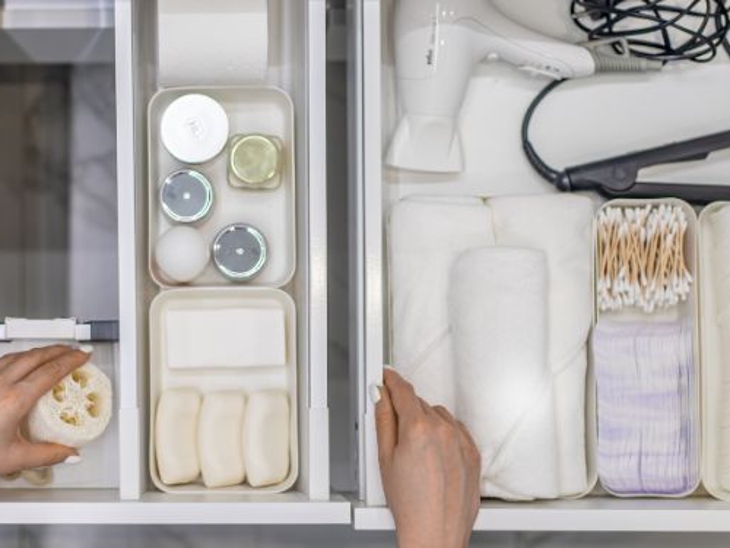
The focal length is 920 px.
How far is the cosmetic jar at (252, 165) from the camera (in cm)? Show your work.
Opposite edges: (228, 162), (283, 162)
True span: about 6.2 cm
Apparent span = 283 - 228 = 55 px
Depth = focal length * true span / apparent span = 920 * 6.2 / 55 = 103.7 cm
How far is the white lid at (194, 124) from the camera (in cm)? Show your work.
Opposite edges: (158, 128), (229, 128)
True span: about 7.9 cm
Apparent span = 229 - 158 = 71 px
Depth = focal length * true span / apparent span = 920 * 7.9 / 71 = 102.4 cm
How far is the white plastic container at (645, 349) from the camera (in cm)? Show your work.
Opposite edges: (643, 200), (646, 496)
True span: about 31.7 cm
Apparent span = sqrt((646 - 643)^2 + (496 - 200)^2) = 296 px
Depth = focal length * true span / apparent span = 920 * 31.7 / 296 = 98.5 cm
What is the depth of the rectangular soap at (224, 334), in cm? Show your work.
Opposite edges: (164, 339), (286, 336)
True span: about 13.3 cm
Apparent span = sqrt((286 - 164)^2 + (339 - 336)^2) = 122 px
Depth = focal length * true span / apparent span = 920 * 13.3 / 122 = 100.3 cm
